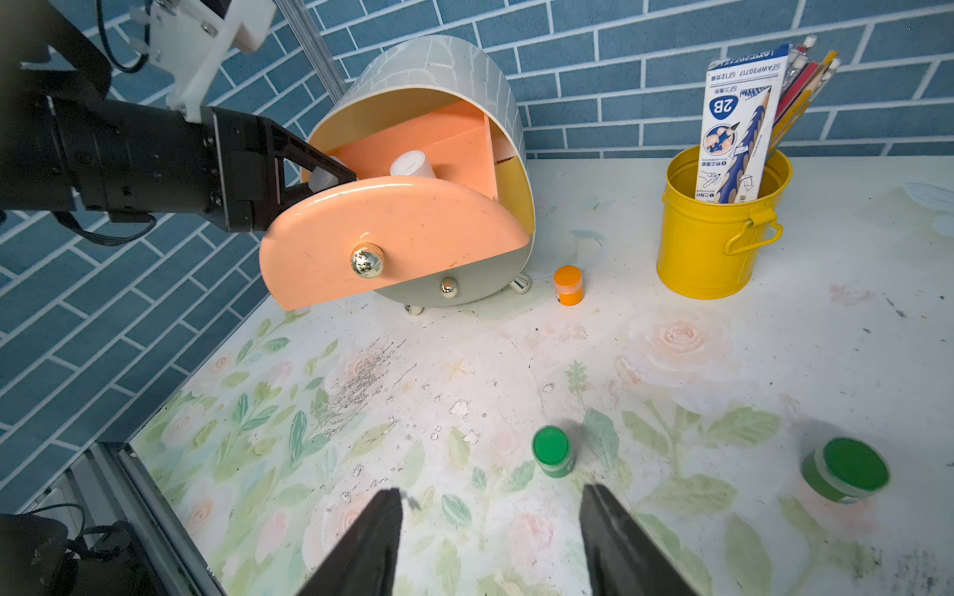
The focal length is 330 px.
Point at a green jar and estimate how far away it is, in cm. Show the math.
Position in the image: (552, 450)
Edges: (534, 458), (571, 445)
Apparent size = sqrt((571 - 534)^2 + (458 - 445)^2) = 39 px
True size ≈ 3.3 cm
Distance from the camera = focal length * true size / apparent size = 330 * 3.3 / 39 = 27.9 cm
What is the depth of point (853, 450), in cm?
22.7
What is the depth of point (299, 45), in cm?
68.3
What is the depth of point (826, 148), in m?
0.432
